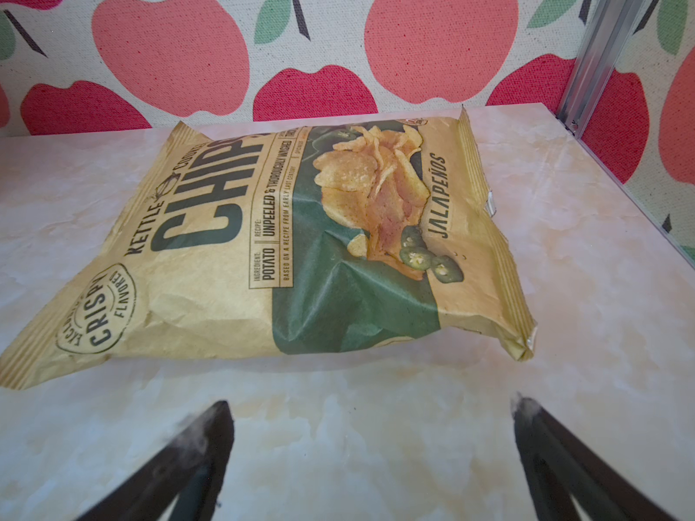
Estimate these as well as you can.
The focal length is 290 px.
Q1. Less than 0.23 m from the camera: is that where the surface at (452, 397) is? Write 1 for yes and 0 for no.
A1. 1

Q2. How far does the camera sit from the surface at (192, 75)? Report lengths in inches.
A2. The depth is 16.0 in.

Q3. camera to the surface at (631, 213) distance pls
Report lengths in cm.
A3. About 24.6 cm from the camera.

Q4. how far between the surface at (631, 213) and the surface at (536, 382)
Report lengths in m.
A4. Estimated: 0.201 m.

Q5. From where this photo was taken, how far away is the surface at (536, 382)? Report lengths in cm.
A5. Somewhere near 16.4 cm.

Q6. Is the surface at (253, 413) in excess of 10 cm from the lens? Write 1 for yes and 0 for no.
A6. 1

